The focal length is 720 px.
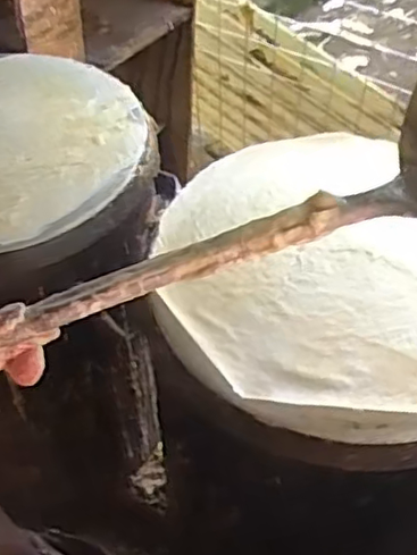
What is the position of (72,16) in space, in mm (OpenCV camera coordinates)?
(-219, -417, 1138)

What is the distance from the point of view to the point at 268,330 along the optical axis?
0.656 metres

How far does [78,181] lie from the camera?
2.572 ft

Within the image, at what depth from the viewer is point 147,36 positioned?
53.99 inches

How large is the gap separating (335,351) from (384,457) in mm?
98

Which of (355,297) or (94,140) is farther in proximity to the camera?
(94,140)

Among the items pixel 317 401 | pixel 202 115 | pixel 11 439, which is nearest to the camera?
pixel 317 401

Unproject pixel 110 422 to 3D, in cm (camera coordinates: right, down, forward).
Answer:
(-14.3, 21.2, 103.3)

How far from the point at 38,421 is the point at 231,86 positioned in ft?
3.359

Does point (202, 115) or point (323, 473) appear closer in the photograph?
point (323, 473)

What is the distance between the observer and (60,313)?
0.956 ft

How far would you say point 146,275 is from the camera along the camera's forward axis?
0.946 feet

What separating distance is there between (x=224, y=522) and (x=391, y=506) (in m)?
0.215

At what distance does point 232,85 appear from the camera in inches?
66.77

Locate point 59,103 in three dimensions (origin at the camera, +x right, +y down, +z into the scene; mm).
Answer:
(-185, -215, 877)

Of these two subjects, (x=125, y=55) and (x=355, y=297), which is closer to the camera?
(x=355, y=297)

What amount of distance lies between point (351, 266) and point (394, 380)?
0.423 ft

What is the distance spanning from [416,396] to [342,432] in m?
0.071

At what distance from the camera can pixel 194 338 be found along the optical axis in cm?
64.4

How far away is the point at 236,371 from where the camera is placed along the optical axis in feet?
2.062

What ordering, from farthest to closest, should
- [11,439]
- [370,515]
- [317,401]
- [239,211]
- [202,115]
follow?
[202,115]
[11,439]
[239,211]
[370,515]
[317,401]

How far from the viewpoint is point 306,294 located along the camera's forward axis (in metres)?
0.680

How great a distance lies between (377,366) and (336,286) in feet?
0.288
